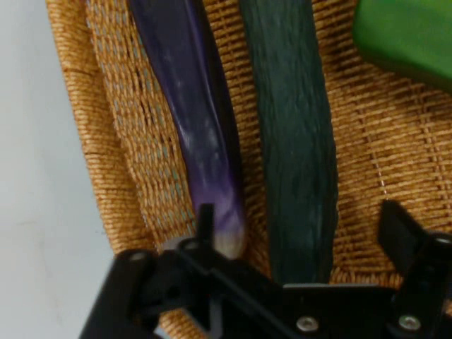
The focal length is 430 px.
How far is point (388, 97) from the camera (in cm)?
23.2
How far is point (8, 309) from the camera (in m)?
0.368
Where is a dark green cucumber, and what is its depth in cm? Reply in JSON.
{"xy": [296, 141], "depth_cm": 19.4}
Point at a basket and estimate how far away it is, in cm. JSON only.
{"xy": [105, 141], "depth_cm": 23.3}
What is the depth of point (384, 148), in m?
0.233
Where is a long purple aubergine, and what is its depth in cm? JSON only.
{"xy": [197, 126], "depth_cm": 24.0}
